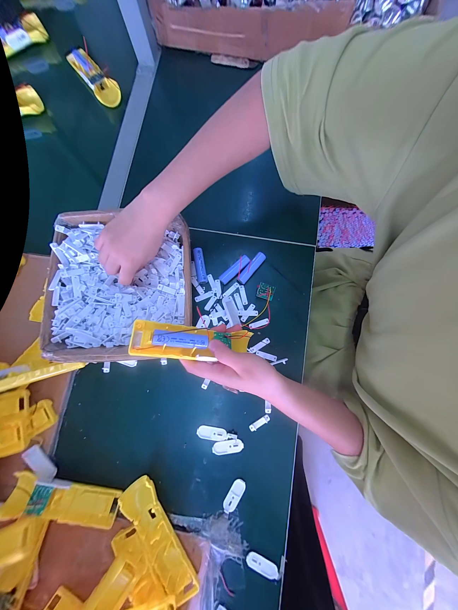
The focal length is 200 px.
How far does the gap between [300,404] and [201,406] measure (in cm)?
16.9

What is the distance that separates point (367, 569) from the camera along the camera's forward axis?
949 millimetres

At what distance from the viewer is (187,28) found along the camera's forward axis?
41.1 cm

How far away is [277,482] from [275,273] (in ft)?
1.153

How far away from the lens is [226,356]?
239mm

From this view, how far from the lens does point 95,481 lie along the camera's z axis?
1.038 ft

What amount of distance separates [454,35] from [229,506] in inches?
22.10

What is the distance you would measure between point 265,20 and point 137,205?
492 millimetres

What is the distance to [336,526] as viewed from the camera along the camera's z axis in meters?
0.970

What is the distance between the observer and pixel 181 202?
27.0cm

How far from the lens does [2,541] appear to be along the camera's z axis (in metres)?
0.273

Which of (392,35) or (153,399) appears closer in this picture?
(392,35)

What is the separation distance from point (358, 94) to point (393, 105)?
0.107 feet

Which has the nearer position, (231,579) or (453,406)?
(453,406)

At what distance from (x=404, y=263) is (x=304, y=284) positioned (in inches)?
6.33

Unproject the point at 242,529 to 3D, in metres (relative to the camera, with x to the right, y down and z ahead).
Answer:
(0.021, 0.352, 0.308)

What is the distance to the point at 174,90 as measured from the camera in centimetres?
47.8

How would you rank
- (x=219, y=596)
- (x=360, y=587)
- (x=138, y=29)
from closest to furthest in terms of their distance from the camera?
(x=219, y=596)
(x=138, y=29)
(x=360, y=587)

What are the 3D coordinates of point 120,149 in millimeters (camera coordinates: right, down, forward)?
(-322, -460, 582)

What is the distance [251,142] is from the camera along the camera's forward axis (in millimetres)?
248

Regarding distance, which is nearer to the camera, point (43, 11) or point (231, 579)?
point (231, 579)

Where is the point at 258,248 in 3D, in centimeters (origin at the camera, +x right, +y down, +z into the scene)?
(5.8, -11.2, 38.9)

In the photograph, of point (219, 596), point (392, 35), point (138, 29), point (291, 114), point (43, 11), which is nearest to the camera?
point (392, 35)
